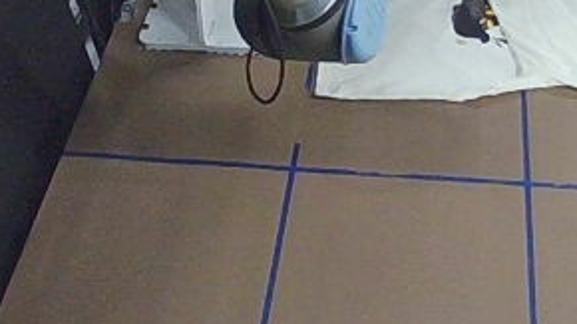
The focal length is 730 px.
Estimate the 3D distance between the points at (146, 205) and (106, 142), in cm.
16.1
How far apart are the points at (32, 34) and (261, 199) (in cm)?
46.3
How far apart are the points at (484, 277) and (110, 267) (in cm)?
58.2
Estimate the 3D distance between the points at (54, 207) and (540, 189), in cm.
80.3
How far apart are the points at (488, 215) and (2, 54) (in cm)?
79.8
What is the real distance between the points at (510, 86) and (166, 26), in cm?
67.7
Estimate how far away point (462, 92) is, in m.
1.344
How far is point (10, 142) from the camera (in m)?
1.171
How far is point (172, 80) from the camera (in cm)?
137.2
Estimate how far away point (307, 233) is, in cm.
118.2
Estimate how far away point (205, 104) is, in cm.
134.0
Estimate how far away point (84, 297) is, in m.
1.115
